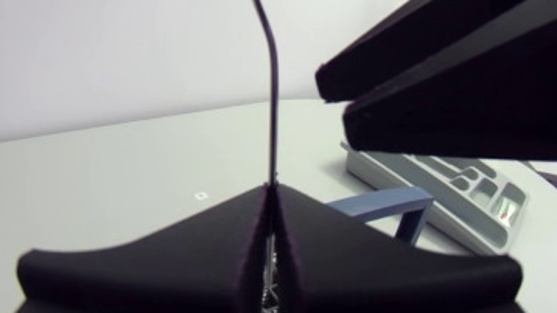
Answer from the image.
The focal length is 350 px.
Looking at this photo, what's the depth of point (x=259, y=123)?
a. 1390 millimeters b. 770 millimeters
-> b.
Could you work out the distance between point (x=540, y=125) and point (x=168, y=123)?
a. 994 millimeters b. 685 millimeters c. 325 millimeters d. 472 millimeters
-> b.
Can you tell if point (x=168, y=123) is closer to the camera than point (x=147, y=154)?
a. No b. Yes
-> a.
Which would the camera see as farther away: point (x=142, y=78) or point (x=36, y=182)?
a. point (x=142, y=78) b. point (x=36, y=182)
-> a.
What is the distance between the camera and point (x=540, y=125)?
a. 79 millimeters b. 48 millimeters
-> a.
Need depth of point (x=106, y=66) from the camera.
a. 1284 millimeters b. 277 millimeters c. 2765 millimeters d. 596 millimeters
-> d.
